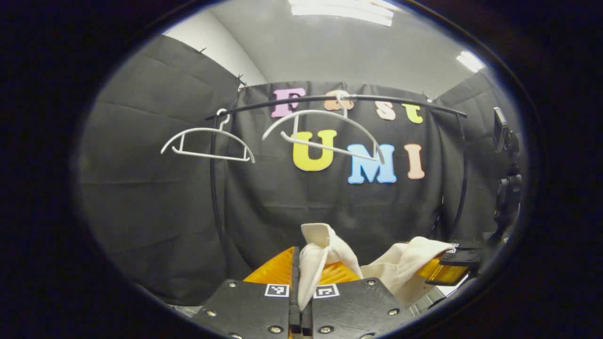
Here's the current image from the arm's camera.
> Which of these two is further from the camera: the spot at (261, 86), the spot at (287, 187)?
I'd go with the spot at (261, 86).
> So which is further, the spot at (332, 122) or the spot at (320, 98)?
the spot at (332, 122)
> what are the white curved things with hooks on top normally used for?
they're used for hanging up clothes.
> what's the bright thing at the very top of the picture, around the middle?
it's a ceiling light.
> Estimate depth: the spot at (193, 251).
Depth: 68.2 centimeters.
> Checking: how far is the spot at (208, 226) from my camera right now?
I'd estimate 86.1 centimeters.
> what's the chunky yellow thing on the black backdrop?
a letter u
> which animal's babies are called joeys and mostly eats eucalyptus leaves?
the koala
